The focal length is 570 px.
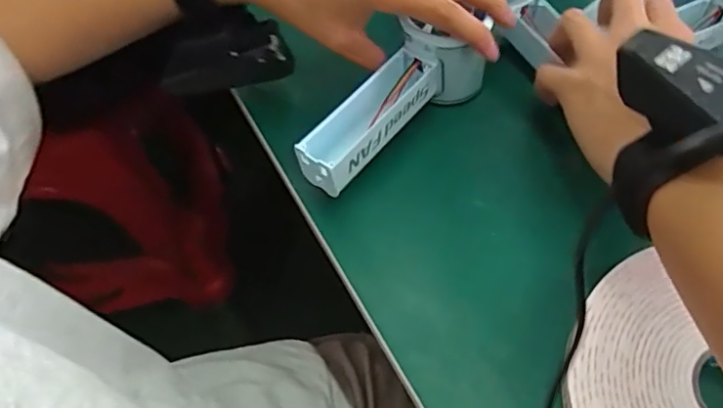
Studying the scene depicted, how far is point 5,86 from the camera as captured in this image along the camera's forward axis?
0.363 m

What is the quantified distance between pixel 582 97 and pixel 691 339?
137mm

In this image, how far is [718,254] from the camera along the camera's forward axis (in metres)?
0.176

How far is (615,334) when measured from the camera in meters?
0.264

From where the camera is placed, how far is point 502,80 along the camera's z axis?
0.382 metres

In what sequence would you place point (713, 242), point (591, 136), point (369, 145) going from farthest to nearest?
point (369, 145)
point (591, 136)
point (713, 242)

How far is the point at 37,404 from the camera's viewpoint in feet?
0.739

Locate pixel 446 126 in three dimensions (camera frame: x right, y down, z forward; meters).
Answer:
(0.059, -0.051, 0.370)

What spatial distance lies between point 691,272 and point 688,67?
0.080 m

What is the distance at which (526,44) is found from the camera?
37.7 cm

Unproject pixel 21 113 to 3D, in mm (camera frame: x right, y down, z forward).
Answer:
(-193, -54, 379)

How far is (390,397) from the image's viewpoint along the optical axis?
0.464 metres

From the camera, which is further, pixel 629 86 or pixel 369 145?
pixel 369 145

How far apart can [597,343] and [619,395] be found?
1.02 inches

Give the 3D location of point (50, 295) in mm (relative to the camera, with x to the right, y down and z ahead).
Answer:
(-149, 45, 317)

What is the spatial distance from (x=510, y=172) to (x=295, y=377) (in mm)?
229

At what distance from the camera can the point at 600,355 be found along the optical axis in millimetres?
259

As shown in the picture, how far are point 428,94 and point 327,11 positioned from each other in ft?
0.251

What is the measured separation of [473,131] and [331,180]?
4.10 inches

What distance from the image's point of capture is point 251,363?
1.485 feet

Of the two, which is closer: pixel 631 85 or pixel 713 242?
pixel 713 242

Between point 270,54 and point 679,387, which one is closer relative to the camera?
point 679,387

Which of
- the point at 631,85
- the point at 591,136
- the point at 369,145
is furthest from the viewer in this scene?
the point at 369,145
